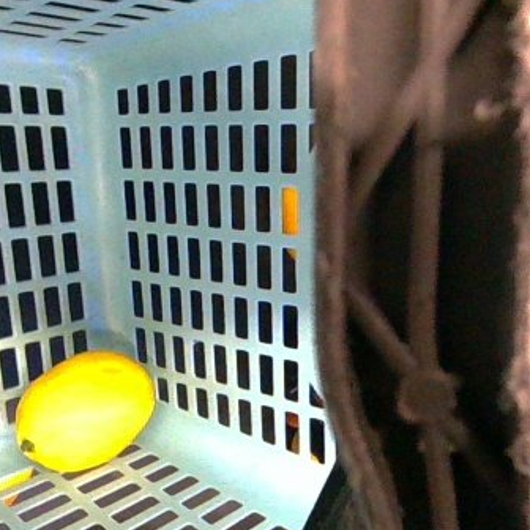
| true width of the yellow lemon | 2.8in |
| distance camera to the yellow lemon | 12.4in |
